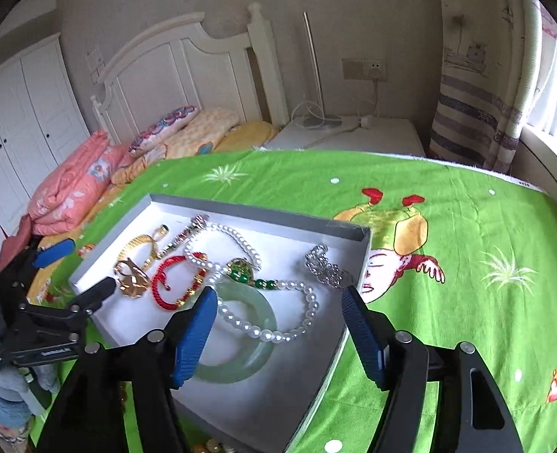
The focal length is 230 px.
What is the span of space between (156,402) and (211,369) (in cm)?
8.9

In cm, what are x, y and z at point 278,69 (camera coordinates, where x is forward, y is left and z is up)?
(81.0, -0.1, 65.5)

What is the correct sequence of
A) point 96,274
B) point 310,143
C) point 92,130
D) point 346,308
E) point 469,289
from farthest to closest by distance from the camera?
point 92,130 → point 310,143 → point 96,274 → point 469,289 → point 346,308

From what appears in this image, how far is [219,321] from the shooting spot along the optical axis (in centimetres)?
16.3

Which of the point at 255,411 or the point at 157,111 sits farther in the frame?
the point at 157,111

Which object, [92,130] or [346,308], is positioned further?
[92,130]

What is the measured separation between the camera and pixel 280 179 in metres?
0.300

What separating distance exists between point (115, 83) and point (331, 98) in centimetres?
138.5

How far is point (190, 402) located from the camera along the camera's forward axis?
0.389 feet

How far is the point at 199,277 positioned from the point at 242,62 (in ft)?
3.191

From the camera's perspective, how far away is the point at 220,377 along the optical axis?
118 mm

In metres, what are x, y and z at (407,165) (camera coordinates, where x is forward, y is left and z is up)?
(0.272, -0.174, 0.083)

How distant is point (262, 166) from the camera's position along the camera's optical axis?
0.332 m

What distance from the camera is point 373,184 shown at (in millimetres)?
256

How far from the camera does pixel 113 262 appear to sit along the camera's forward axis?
0.242m

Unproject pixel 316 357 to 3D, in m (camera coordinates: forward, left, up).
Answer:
(0.132, -0.025, -0.085)

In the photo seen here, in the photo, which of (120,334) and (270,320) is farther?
(120,334)

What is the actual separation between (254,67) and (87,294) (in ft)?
3.297

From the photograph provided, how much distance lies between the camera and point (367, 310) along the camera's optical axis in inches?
3.48

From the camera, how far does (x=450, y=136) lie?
1.556ft

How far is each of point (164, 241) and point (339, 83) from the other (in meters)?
0.880

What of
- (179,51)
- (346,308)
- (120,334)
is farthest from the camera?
(179,51)

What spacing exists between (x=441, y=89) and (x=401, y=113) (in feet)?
1.017
